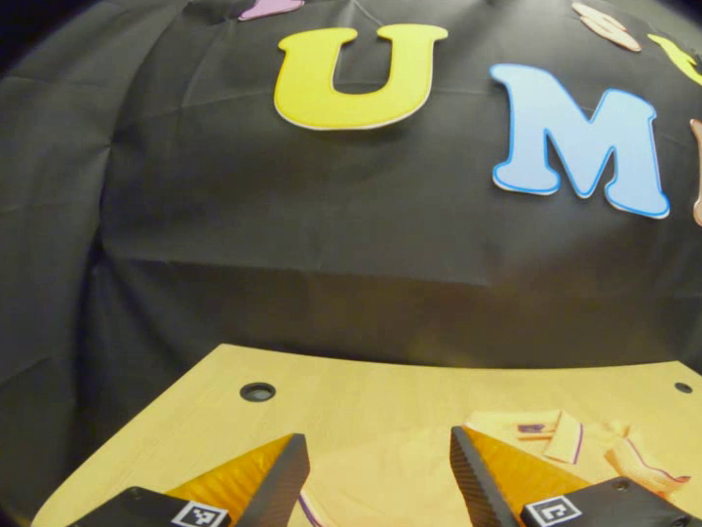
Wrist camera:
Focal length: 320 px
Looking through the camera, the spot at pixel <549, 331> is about 0.502 m away.
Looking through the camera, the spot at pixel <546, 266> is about 0.491 m away.
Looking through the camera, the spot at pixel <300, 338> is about 0.577 m away.
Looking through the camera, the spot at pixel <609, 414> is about 0.326 m away.
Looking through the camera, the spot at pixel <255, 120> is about 0.579 m away.
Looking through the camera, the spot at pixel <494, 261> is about 0.504 m away.
